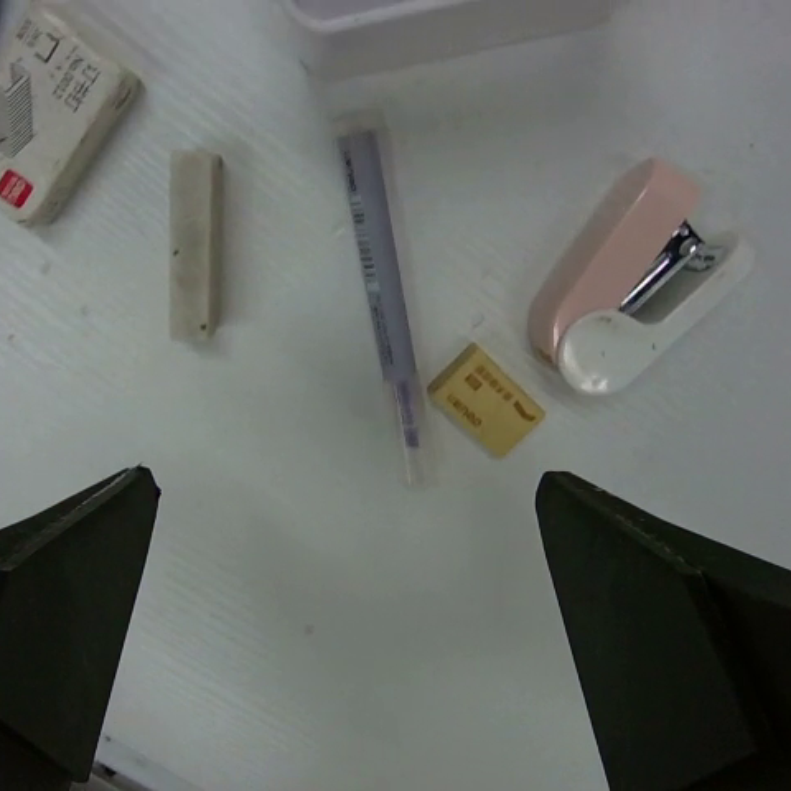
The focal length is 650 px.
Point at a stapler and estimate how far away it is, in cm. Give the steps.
Position in the image: (638, 279)
Edge pixels: (548, 361), (688, 221)
Size in pixels = sqrt((688 - 548)^2 + (361 - 221)^2) = 198 px
Real size: about 5.5 cm
Distance from the camera = focal length * real size / size in pixels = 650 * 5.5 / 198 = 18.1 cm
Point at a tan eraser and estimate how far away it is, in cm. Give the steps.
Position in the image: (473, 391)
Edge pixels: (449, 368), (522, 439)
Size in pixels = sqrt((522 - 449)^2 + (439 - 368)^2) = 102 px
Real size: about 3.4 cm
Distance from the camera = focal length * real size / size in pixels = 650 * 3.4 / 102 = 21.7 cm
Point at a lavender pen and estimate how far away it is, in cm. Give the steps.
Position in the image: (360, 149)
Edge pixels: (355, 127), (417, 484)
Size in pixels = sqrt((417 - 355)^2 + (484 - 127)^2) = 362 px
Real size: about 11.8 cm
Distance from the camera = focal length * real size / size in pixels = 650 * 11.8 / 362 = 21.2 cm
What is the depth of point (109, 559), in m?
0.123
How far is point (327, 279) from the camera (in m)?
0.206
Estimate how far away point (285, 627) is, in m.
0.245
